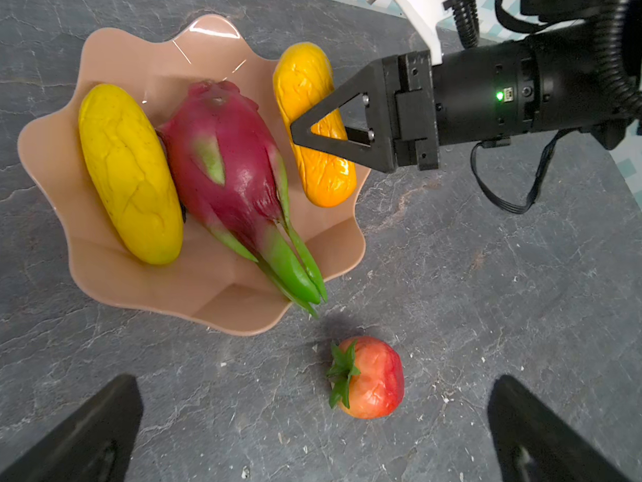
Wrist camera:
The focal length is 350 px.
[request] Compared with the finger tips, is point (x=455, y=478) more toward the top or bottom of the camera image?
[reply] bottom
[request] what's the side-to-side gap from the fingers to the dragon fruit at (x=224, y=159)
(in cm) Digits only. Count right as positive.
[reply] -5.6
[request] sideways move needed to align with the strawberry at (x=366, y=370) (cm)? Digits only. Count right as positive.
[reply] +4.4
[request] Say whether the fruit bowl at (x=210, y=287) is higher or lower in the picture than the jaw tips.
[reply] higher
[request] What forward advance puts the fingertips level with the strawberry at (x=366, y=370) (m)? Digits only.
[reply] 0.117
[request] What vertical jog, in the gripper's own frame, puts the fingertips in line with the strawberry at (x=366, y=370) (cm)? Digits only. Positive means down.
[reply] +13.6
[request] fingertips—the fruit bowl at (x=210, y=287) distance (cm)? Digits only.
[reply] 17.5
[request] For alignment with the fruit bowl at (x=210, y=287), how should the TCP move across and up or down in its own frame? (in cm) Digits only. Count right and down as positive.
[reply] [-7.0, +8.0]
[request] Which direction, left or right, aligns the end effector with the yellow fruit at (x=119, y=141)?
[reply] left
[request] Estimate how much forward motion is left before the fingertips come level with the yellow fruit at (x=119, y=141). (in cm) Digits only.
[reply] 16.3
